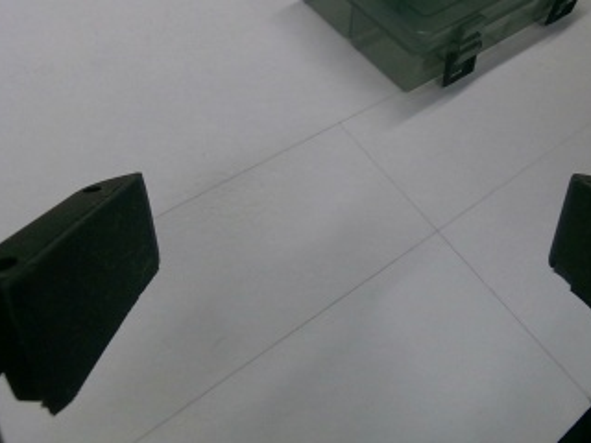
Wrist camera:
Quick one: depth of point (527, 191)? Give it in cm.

The depth is 23.2 centimetres.

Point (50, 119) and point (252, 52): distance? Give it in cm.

It comes to 13.7 centimetres.

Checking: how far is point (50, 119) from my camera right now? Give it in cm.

Maybe 26.1 centimetres.

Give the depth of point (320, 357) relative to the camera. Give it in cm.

It's 19.0 centimetres away.

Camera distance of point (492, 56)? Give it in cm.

28.7 centimetres from the camera.

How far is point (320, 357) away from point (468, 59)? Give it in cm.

21.4 centimetres

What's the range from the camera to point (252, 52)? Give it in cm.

It's about 29.0 centimetres away.

